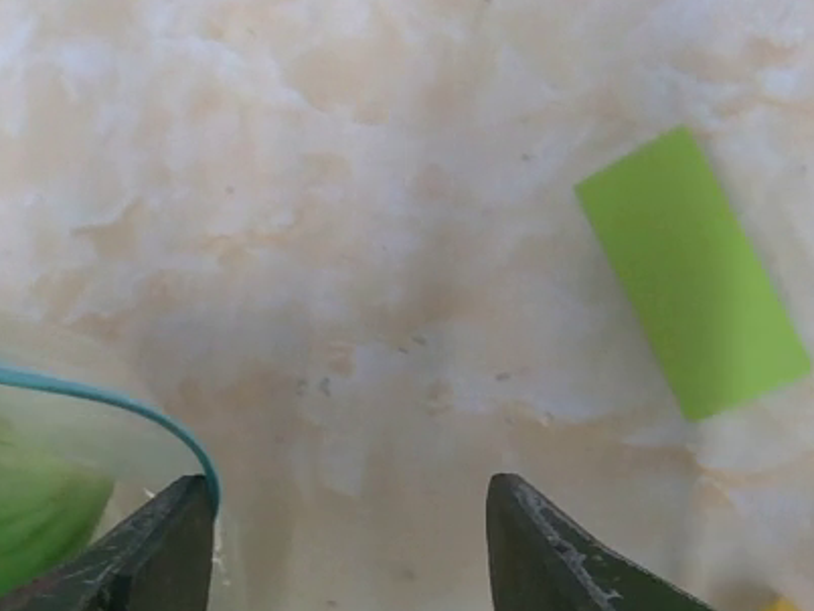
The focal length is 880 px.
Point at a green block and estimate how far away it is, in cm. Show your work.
Location: (685, 264)
Edge pixels: (630, 153), (753, 398)
Apparent size = sqrt((753 - 630)**2 + (398 - 153)**2) = 274 px
Actual size ~ 5.4 cm
Depth = focal length * actual size / apparent size = 880 * 5.4 / 274 = 17.3 cm
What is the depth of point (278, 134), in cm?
23.2
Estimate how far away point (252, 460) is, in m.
0.231
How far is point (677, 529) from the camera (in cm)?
18.4
